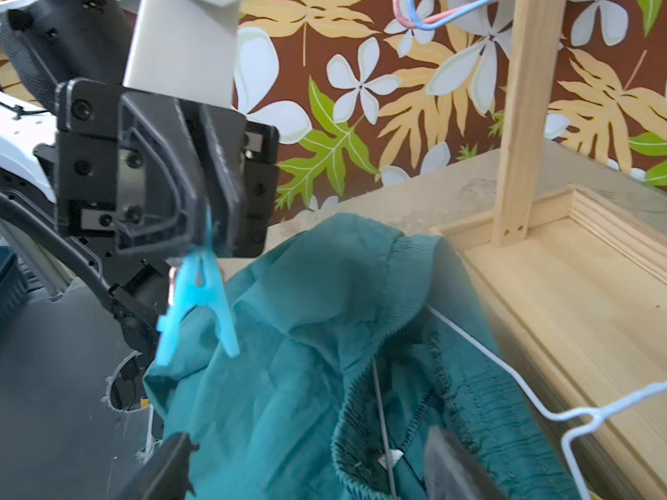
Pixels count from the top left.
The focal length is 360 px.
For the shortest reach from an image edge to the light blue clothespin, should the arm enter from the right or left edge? left
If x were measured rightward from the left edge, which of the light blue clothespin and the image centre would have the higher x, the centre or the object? the centre
